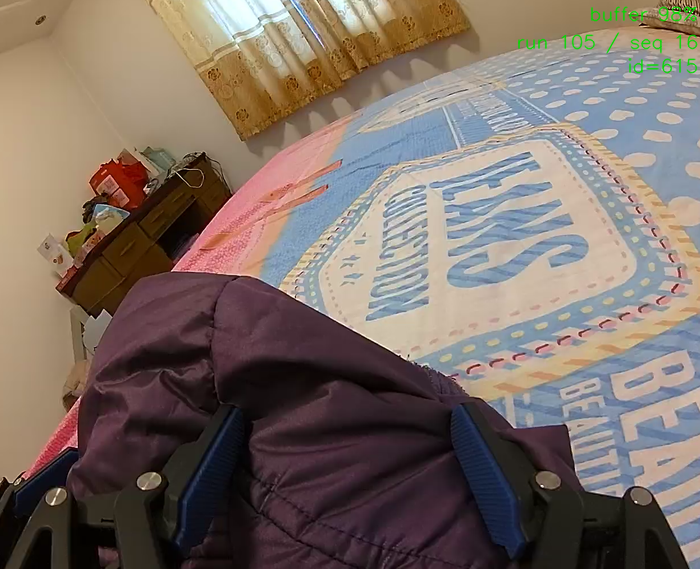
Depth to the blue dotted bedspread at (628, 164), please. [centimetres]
18.7

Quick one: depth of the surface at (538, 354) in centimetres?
13.2

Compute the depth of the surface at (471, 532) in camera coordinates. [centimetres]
7.6

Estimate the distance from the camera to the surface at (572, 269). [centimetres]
15.5

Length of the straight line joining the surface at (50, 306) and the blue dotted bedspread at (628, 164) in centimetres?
213.6

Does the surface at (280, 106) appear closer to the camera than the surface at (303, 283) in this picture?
no

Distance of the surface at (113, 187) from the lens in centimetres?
168.3

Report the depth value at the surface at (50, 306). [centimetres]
135.1

